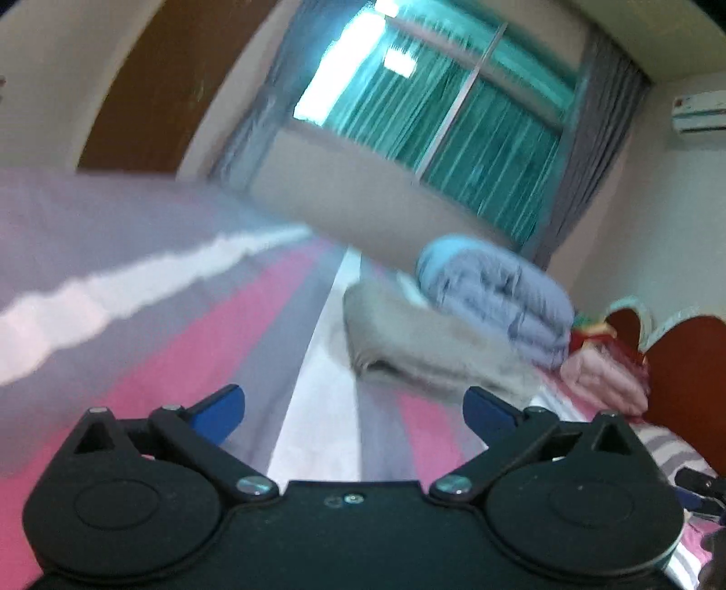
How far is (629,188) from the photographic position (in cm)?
152.8

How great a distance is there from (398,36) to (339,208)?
1.15 meters

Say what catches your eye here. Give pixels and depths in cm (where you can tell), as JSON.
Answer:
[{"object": "grey pants", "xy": [421, 346], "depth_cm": 36.2}, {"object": "striped bed", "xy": [182, 346], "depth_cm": 20.3}, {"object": "folded blue-grey duvet", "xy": [495, 299], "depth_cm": 93.9}, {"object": "red-brown headboard", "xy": [686, 386]}]

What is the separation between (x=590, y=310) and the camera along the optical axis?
63.51 inches

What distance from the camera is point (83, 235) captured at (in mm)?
244

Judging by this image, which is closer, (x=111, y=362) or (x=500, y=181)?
(x=111, y=362)

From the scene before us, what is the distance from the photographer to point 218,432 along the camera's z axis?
114mm

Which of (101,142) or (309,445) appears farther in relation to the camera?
(101,142)

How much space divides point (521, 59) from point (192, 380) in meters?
2.41

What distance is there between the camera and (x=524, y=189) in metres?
1.79

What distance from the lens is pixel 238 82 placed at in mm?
1459

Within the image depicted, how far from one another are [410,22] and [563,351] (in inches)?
75.06

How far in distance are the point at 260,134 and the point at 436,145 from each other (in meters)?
0.94

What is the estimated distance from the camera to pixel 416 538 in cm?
4.6

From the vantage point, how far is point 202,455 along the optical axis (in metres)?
0.07

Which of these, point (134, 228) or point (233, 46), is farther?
point (233, 46)

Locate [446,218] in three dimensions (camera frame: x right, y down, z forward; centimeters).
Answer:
(48.1, -47.5, 173.6)

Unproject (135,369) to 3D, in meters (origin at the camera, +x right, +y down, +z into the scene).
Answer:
(-0.122, 0.034, 0.156)
